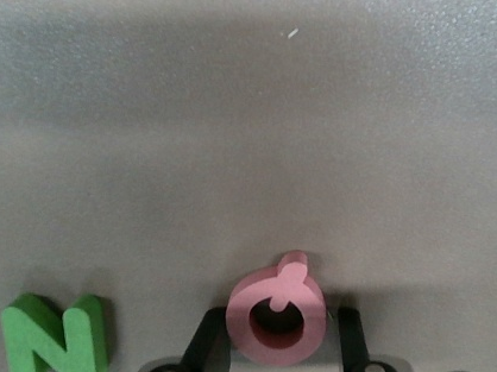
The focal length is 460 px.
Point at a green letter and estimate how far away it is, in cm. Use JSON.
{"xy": [41, 342], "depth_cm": 14.9}
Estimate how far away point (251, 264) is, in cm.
14.9
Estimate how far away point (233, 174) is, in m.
0.142
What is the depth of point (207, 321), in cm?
14.7
